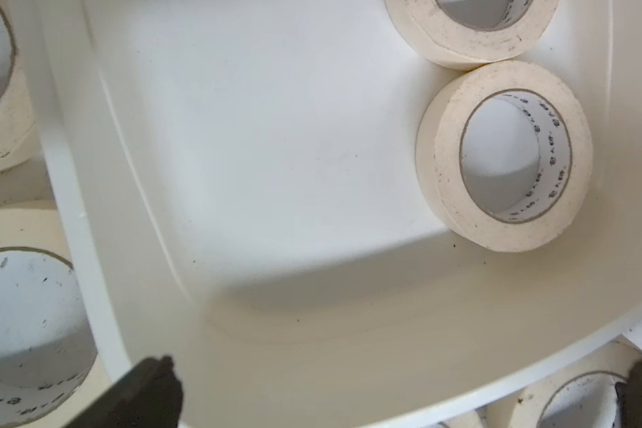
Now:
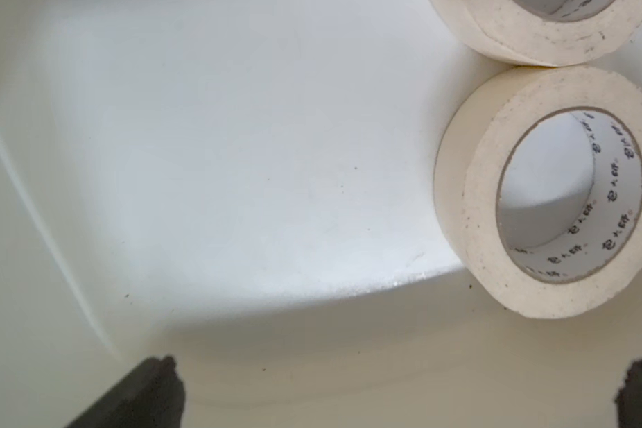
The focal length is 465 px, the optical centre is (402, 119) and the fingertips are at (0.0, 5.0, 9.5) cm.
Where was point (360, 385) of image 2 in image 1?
[374, 325]
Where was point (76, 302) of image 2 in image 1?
[164, 256]
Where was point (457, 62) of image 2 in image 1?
[422, 73]
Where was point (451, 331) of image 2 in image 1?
[443, 279]
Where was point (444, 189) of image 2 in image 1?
[422, 162]
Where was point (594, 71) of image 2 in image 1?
[518, 63]
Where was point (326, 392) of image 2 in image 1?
[348, 331]
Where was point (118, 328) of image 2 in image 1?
[191, 284]
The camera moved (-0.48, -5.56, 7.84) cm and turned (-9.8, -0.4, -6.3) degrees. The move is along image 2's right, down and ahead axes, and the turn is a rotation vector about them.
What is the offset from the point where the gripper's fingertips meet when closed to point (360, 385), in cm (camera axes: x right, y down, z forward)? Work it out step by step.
Match in image 1: (374, 325)
Lens distortion: small
With the camera's turn undone = (374, 325) rotated by (9.8, 0.4, 6.3) degrees = (362, 232)
Parallax in y = 232 - 385 = -153 px
Pixels from centre = 232 - 119 = 113 px
Depth = (focal length * move down - pixels from centre * move ahead) / parallax = (465 * (-5.56) - 113 * 7.84) / (-153) = (-2585.4 - 885.92) / (-153) = -3471.32 / (-153) = 22.7 cm
Right of the camera ≈ -2.0 cm
Down from the camera ≈ 12.2 cm
Offset = (right, down, depth) - fingertips = (-2.0, 12.2, 22.7) - (0.0, 5.0, 9.5) = (-2.0, 7.2, 13.2) cm
Between the fingers? no
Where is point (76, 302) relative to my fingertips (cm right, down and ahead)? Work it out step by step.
Match in image 1: (164, 256)
Lens distortion: small
With the camera's turn undone = (164, 256) rotated by (9.8, 0.4, 6.3) degrees = (166, 147)
Parallax in y = 147 - 302 = -155 px
Pixels from centre = 147 - 119 = 28 px
Depth = (focal length * move down - pixels from centre * move ahead) / parallax = (465 * (-5.56) - 28 * 7.84) / (-155) = (-2585.4 - 219.52) / (-155) = -2804.92 / (-155) = 18.1 cm
Right of the camera ≈ -12.7 cm
Down from the camera ≈ 6.7 cm
Offset = (right, down, depth) - fingertips = (-12.7, 6.7, 18.1) - (0.0, 5.0, 9.5) = (-12.7, 1.7, 8.6) cm
Between the fingers? no
